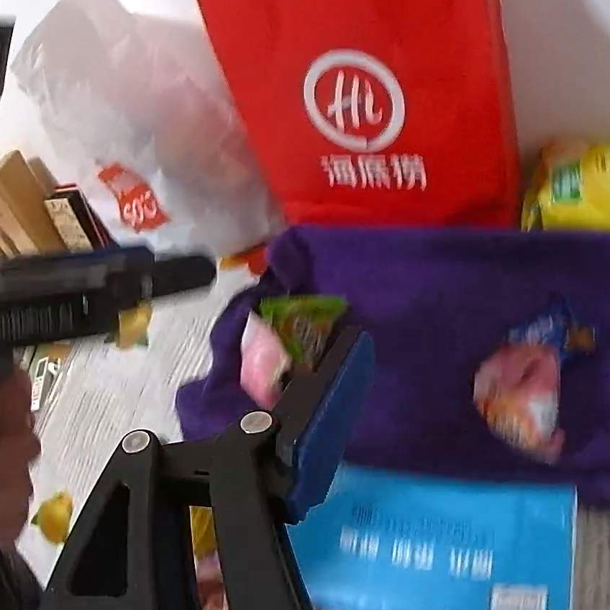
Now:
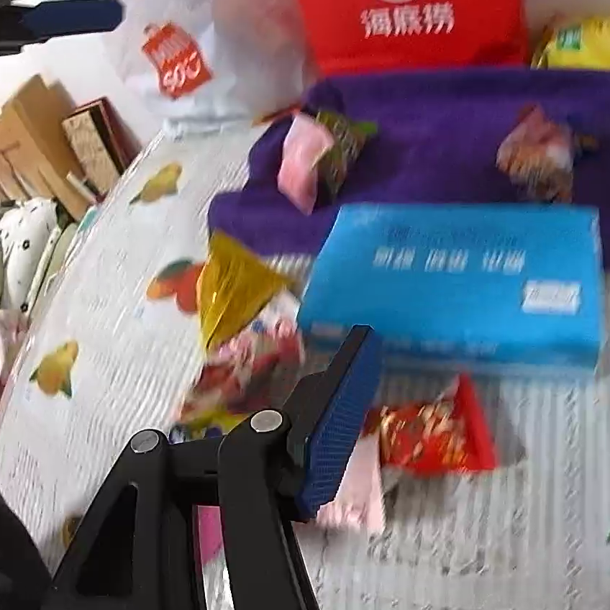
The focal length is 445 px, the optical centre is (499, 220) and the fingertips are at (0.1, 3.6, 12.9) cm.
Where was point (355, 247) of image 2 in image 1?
[320, 521]
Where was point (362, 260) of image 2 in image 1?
[328, 538]
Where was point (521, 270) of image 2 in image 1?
[489, 574]
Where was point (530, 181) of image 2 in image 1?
[508, 441]
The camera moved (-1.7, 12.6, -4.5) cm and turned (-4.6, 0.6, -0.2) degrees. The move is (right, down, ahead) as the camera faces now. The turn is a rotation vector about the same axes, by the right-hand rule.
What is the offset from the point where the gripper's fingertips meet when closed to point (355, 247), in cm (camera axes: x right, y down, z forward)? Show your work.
Same point in image 1: (320, 521)
Lens distortion: too large to triangulate
Estimated depth ≈ 23.4 cm
Right of the camera ≈ -7.8 cm
Down from the camera ≈ 1.4 cm
From the fingertips = (right, down, depth) - fingertips = (-7.8, 1.4, 23.4) - (0.1, 3.6, 12.9) = (-7.9, -2.2, 10.5) cm
If I closed now, would that point be between the fingertips? no
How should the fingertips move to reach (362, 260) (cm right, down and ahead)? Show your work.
Same point in image 1: (328, 538)
Lens distortion: too large to triangulate
Estimated depth ≈ 22.7 cm
Right of the camera ≈ -7.2 cm
Down from the camera ≈ 2.1 cm
From the fingertips = (right, down, depth) - fingertips = (-7.2, 2.1, 22.7) - (0.1, 3.6, 12.9) = (-7.3, -1.5, 9.8) cm
If I closed now, would that point be between the fingertips? no
